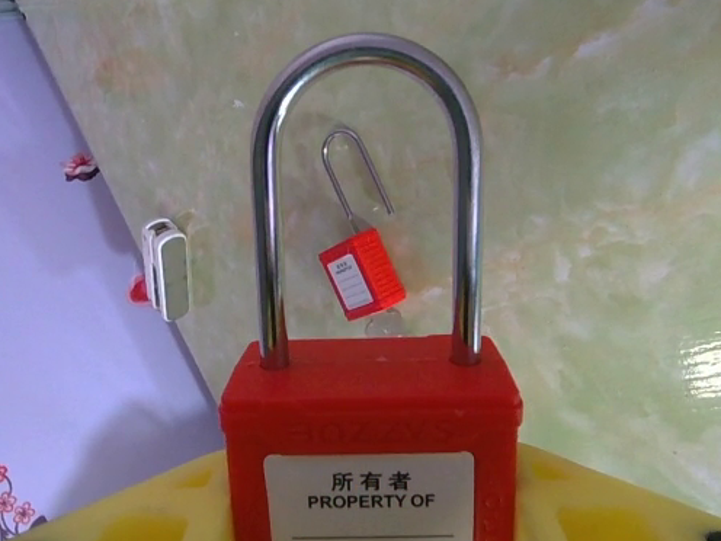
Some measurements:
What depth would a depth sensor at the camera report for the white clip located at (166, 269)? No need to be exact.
Around 526 millimetres.

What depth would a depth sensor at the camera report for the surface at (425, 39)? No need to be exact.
Around 255 millimetres.

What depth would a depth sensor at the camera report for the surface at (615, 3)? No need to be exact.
Around 193 millimetres.

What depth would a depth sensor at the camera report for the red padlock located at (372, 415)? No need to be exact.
Around 70 millimetres.

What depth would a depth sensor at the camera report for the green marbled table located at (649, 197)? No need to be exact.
Around 210 millimetres.

